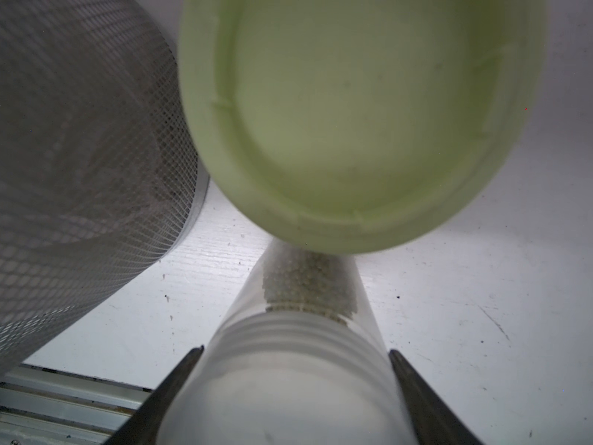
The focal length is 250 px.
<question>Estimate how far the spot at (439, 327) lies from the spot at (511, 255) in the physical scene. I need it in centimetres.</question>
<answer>roughly 6.6 centimeters</answer>
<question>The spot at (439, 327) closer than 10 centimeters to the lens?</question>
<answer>no</answer>
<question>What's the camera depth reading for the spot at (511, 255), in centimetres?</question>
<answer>roughly 16.7 centimeters</answer>
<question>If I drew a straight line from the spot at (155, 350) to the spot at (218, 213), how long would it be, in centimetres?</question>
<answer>roughly 13.2 centimeters</answer>
